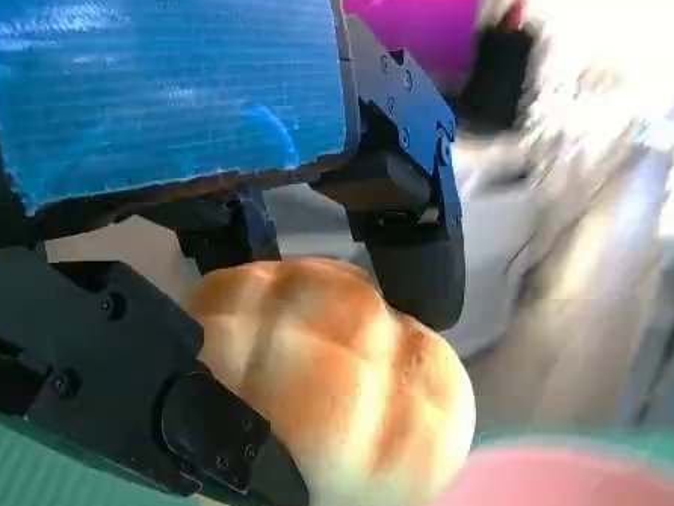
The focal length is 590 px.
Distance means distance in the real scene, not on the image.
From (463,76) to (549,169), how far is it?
0.798 m

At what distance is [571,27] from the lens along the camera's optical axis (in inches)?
130.36

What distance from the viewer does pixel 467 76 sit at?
1.779 metres

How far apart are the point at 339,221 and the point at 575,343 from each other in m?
1.519

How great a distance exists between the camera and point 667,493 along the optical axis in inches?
11.49

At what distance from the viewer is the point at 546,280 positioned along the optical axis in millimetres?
3178

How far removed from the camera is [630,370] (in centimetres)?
127.6

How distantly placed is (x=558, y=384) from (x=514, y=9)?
50.71 inches

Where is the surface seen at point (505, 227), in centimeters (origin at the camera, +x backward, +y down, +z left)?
(-205.3, -8.9, -58.7)

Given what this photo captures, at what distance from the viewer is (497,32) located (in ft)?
5.977

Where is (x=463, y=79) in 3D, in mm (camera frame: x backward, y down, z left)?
(-1782, -524, -382)

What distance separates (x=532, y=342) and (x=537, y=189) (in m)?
0.629

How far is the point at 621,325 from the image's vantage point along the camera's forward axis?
272.7cm

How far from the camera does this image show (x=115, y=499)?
354 mm

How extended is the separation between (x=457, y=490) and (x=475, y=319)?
1.855 meters

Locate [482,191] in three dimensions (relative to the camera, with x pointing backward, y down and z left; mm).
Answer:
(-1822, -191, -450)

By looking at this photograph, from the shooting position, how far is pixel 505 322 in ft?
7.672

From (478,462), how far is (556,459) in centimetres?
4.6
